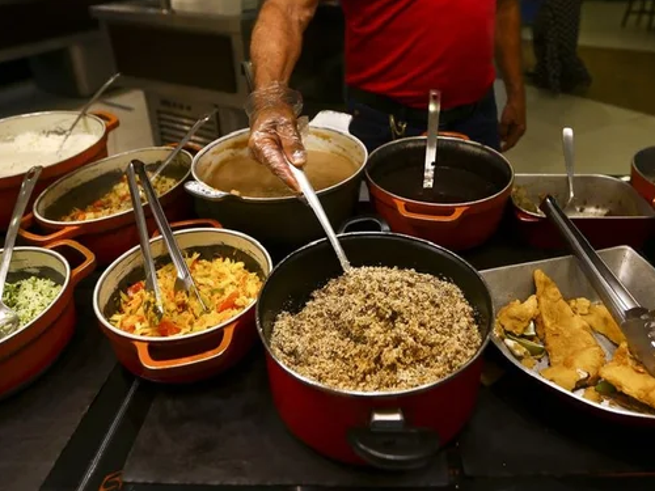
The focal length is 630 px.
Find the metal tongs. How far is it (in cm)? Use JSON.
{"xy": [630, 316], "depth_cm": 72.6}
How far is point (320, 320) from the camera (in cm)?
72.4
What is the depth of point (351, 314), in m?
0.708
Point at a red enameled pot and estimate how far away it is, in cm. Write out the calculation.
Location: (372, 411)
Opposite edges: (346, 236), (393, 466)
Size in pixels = √((393 - 346)² + (466 - 236)²) = 235 px
Physical size ≈ 23.6 cm
Distance from the camera = focal length · physical size / size in pixels = 630 · 23.6 / 235 = 63.3 cm
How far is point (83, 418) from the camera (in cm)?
71.4
